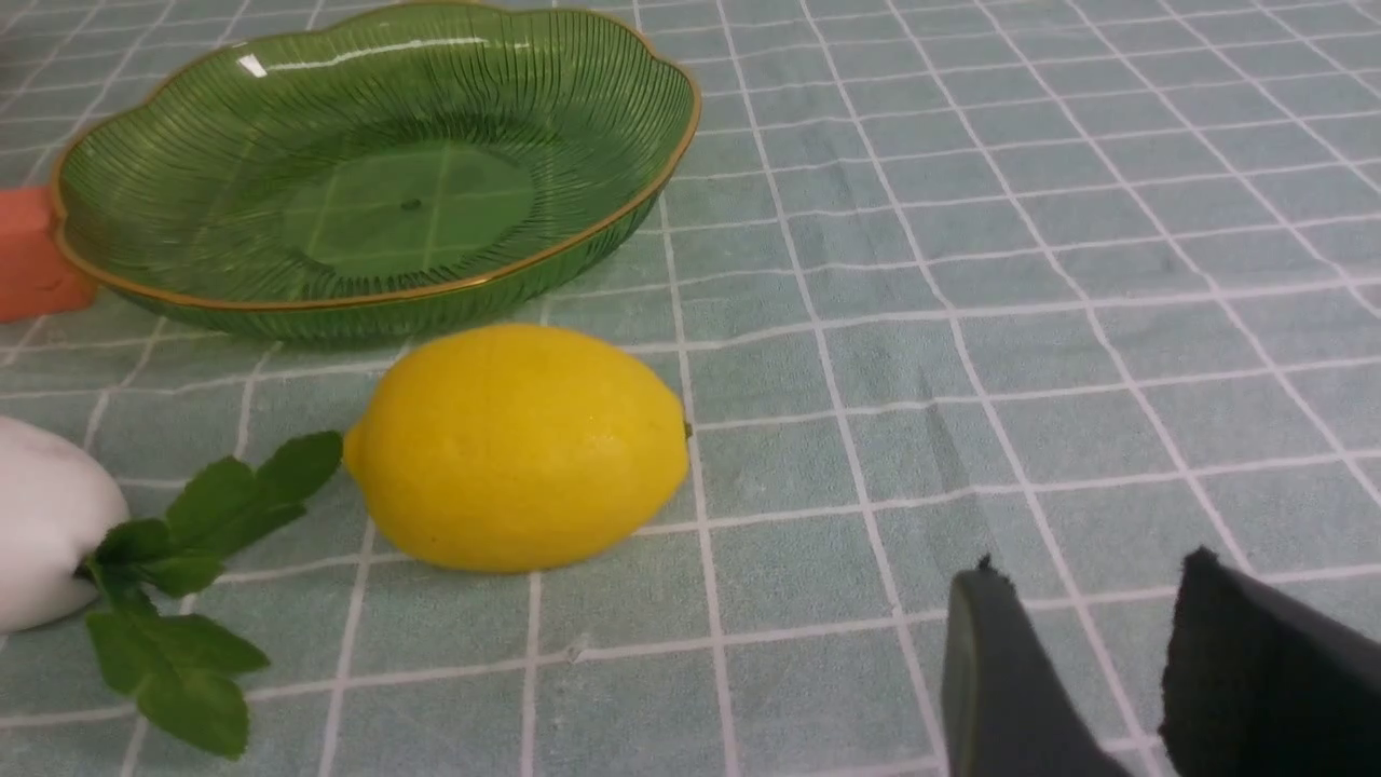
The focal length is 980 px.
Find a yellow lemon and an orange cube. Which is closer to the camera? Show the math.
Yellow lemon: at (518, 447), depth ~ 23.4 cm
Orange cube: at (29, 269), depth ~ 36.2 cm
Comparison: 23.4 < 36.2
Answer: yellow lemon
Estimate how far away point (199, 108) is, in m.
0.435
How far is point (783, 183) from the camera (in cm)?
41.8
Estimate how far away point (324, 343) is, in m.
0.348
